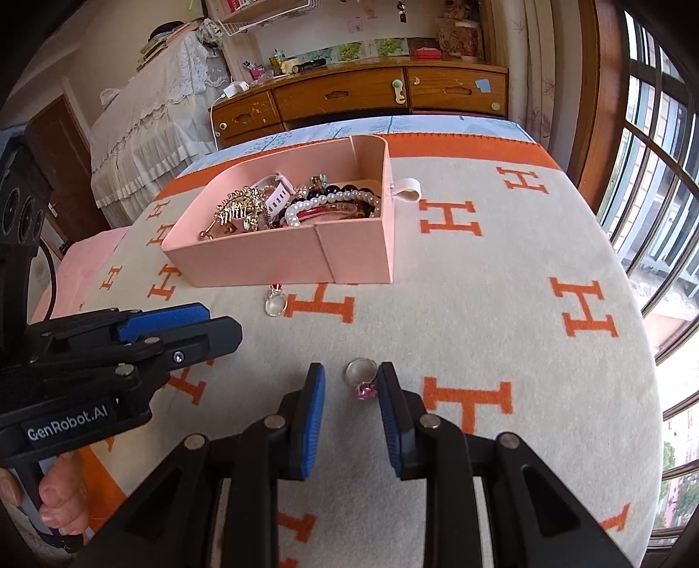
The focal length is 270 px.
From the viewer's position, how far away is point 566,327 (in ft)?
0.39

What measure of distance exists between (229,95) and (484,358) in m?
1.33

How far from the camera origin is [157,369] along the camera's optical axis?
0.08m

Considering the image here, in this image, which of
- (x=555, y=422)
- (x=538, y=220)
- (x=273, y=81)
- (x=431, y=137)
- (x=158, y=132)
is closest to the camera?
(x=555, y=422)

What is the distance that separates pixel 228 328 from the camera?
0.401 feet

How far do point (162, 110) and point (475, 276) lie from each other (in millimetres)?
1518

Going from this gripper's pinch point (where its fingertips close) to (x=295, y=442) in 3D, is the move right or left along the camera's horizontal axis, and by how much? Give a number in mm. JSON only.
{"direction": "left", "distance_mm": 18}

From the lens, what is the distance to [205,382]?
147 mm

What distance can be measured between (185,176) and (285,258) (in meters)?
0.45

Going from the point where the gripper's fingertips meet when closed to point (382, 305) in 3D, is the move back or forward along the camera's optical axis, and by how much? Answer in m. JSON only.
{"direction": "forward", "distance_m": 0.026}

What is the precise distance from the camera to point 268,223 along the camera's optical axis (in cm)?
19.9

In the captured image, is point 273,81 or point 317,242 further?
point 273,81

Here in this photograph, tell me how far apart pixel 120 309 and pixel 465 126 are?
0.51m

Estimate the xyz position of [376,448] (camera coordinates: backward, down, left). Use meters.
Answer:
(-0.110, 0.068, -0.012)

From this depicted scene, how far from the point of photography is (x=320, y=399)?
10.4 cm

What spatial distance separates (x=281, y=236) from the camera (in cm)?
14.3

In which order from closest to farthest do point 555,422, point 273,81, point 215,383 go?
point 555,422 < point 215,383 < point 273,81

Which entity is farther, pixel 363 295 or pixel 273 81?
pixel 273 81

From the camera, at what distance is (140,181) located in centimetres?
109.2

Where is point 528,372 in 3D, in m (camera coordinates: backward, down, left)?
(-0.112, 0.037, -0.092)

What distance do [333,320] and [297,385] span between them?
0.04 m

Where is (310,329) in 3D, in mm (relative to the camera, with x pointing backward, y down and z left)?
(-155, 17, 23)

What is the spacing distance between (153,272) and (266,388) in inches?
8.48

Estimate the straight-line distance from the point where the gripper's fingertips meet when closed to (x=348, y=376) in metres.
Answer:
0.006

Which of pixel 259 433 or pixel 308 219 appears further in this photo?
pixel 308 219

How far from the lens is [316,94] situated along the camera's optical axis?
74.5 centimetres

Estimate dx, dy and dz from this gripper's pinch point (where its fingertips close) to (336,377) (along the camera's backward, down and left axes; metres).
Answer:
(-0.006, 0.003, 0.009)
